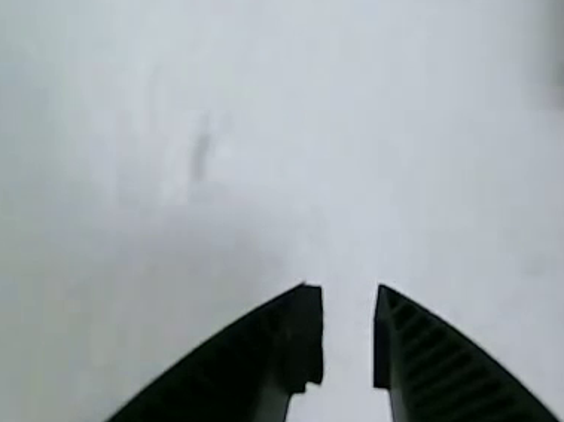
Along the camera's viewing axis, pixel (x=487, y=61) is 7.8 inches out.
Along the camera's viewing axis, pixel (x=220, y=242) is 7.6 inches out.
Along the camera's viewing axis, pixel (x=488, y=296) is 6.9 inches out.
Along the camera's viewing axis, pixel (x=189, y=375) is 4.2 inches out.
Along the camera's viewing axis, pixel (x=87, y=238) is 7.8 inches out.
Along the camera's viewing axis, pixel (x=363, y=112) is 7.8 inches out.
